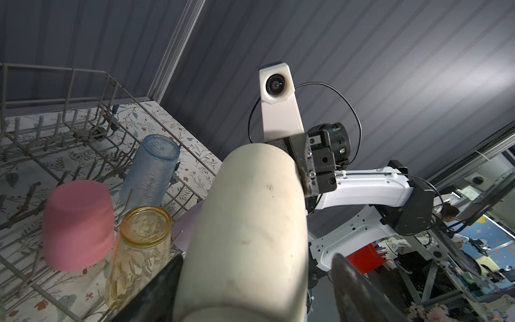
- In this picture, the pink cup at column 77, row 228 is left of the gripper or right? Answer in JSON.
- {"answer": "left"}
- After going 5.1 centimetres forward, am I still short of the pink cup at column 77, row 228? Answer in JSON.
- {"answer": true}
